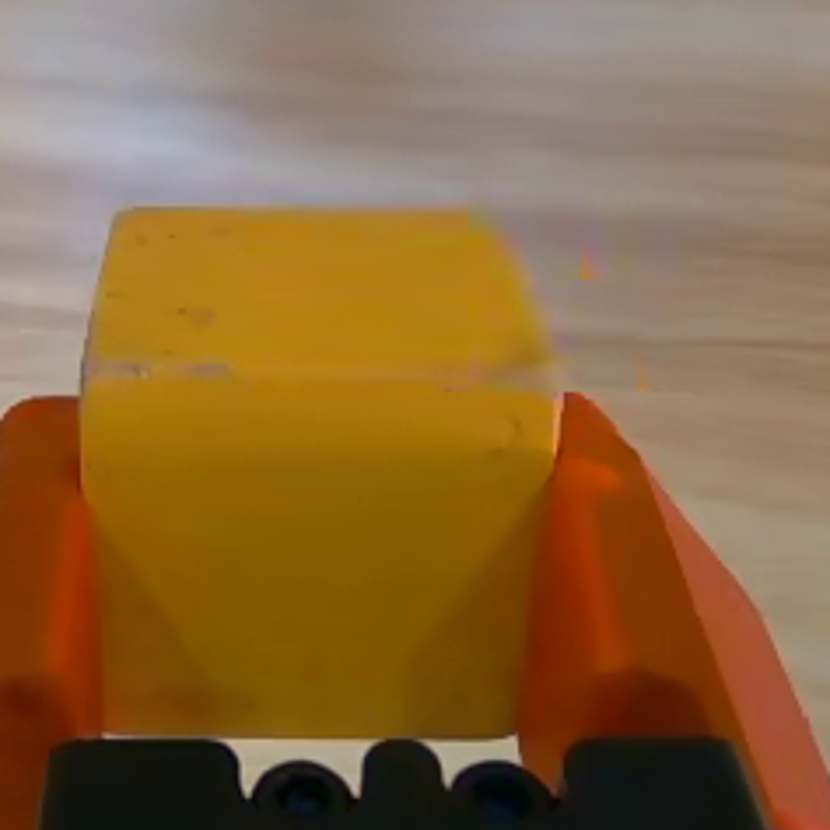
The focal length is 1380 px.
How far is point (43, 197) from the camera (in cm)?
26.1
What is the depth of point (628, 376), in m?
0.271
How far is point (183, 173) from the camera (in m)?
0.258
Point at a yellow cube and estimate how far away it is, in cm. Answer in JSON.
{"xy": [320, 390], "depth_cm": 12.0}
